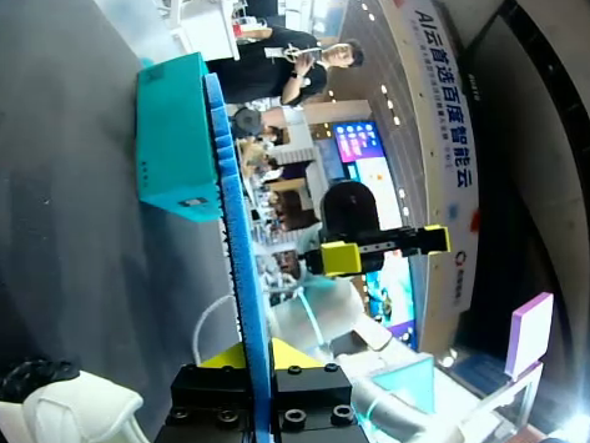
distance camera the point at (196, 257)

Roughly 67.0 centimetres.

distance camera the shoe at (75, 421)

Roughly 7.6 centimetres.

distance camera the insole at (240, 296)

Roughly 7.7 centimetres.

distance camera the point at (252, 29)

Roughly 134.6 centimetres.

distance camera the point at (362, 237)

Roughly 29.8 centimetres.

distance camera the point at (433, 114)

Roughly 503.8 centimetres.

